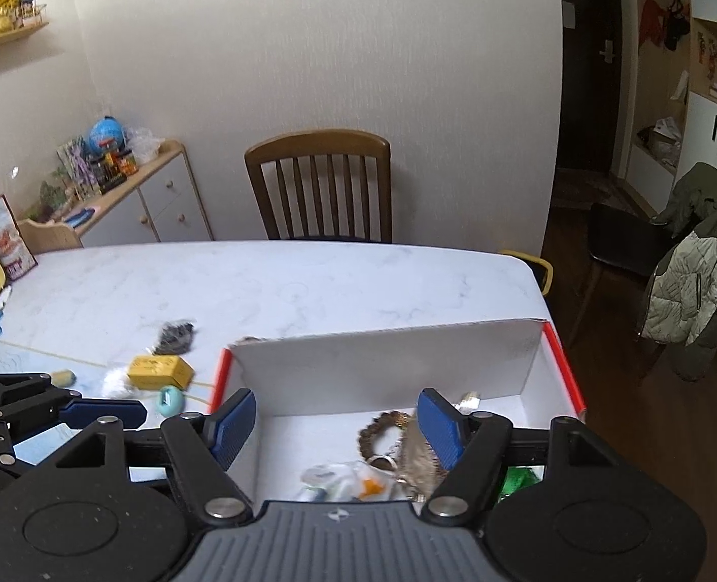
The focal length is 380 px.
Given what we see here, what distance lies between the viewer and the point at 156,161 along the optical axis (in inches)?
43.48

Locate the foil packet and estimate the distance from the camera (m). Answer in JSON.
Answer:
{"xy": [417, 454], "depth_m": 0.264}

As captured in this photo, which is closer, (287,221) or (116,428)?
(116,428)

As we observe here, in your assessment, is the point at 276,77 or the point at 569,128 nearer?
the point at 276,77

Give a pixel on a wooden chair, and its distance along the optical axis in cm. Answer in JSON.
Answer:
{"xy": [326, 190], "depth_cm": 118.7}

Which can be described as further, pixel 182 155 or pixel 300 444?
pixel 182 155

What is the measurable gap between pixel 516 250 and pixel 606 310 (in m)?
0.611

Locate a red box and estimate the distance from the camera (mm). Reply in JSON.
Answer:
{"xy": [562, 368], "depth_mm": 260}

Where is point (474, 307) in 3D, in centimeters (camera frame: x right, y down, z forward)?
(14.7, 2.1, 46.8)

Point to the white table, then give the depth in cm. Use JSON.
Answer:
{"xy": [291, 287], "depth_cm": 53.4}

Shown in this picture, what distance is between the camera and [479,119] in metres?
1.045

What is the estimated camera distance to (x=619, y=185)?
230.4 cm

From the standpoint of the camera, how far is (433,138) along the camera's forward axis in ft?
3.634

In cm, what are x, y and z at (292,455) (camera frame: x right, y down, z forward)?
(-6.2, 15.6, 33.4)

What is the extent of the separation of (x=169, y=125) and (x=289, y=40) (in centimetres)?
53.5

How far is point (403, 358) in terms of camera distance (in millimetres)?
321

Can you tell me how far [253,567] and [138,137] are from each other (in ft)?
4.594

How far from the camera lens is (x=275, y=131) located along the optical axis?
114.9cm

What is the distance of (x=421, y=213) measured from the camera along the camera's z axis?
128.1cm

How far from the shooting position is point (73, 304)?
0.569 meters

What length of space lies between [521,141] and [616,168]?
6.569ft
